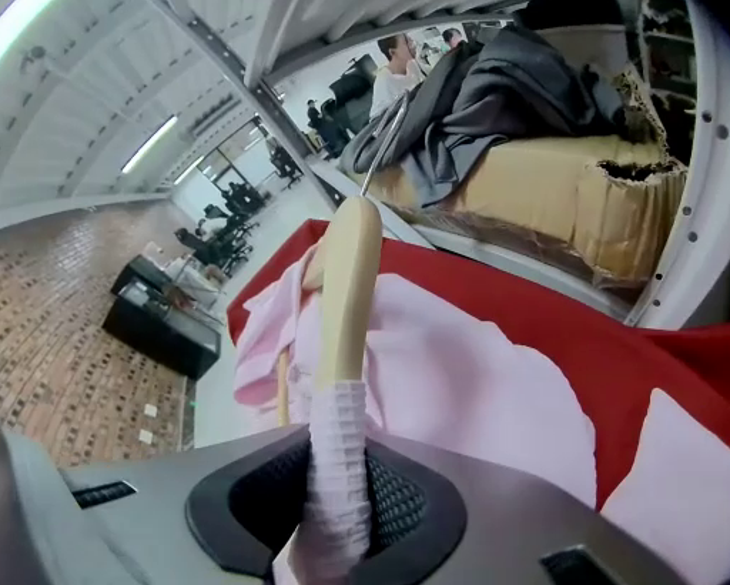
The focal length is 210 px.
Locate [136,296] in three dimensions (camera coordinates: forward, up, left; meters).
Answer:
(1.349, 0.026, 2.094)

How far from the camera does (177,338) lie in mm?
1616

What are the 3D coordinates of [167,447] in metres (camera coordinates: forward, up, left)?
(1.031, -1.230, 1.559)

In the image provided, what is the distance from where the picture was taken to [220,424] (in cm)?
136.0

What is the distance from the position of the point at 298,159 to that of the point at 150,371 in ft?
7.87

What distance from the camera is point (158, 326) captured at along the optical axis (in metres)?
1.46

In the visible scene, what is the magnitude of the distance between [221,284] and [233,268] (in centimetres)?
42.8

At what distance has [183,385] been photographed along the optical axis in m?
1.68

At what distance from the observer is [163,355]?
157.6cm

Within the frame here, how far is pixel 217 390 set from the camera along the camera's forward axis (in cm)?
166.0

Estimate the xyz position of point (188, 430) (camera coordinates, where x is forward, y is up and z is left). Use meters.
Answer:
(1.352, -1.261, 1.603)

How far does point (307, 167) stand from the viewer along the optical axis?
1.516ft

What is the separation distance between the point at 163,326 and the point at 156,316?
11.8 cm

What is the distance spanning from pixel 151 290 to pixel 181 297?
492 millimetres

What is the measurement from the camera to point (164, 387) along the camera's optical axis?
1442mm

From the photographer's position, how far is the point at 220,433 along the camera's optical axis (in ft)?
4.27

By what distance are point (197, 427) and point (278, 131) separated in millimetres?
2352
